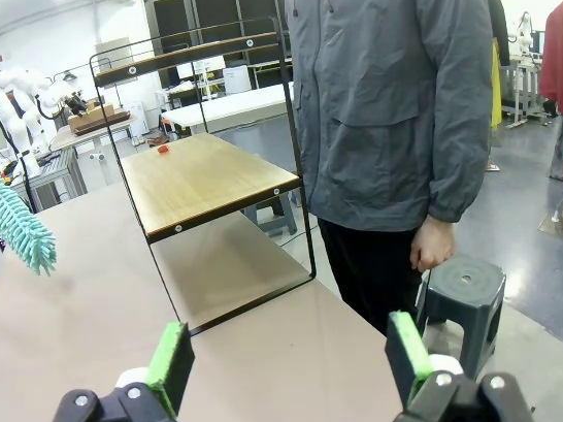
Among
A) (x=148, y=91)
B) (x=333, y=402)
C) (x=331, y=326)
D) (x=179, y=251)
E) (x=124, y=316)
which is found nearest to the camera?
(x=333, y=402)

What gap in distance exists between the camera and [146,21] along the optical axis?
17.728 ft

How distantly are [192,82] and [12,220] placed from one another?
5.008 meters

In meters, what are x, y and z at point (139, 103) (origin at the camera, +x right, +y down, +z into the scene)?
(-2.268, -1.735, 5.504)

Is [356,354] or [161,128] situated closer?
[356,354]

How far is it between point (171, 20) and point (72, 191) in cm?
475.6

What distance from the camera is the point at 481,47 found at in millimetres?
429

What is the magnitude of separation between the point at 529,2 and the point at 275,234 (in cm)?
408.4

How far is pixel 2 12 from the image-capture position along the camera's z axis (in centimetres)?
344.3

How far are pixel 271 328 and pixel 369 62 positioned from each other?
0.410 metres

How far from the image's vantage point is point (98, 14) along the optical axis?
15.965 feet

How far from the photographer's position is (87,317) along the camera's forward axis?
52.5cm

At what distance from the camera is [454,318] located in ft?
3.422

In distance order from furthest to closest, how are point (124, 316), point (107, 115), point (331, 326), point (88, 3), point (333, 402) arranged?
point (88, 3) > point (107, 115) > point (124, 316) > point (331, 326) > point (333, 402)

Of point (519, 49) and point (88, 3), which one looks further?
point (88, 3)

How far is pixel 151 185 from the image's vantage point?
53.5 centimetres

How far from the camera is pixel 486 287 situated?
1.037 m

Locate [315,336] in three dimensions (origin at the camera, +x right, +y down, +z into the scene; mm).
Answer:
(42, 154, 437)

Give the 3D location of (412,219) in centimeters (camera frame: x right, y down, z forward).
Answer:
(22.5, 1.3, 60.8)

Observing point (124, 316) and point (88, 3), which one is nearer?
point (124, 316)

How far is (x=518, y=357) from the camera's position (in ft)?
3.523

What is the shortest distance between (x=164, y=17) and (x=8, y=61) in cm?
272.3

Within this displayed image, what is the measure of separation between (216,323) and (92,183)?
2.620m
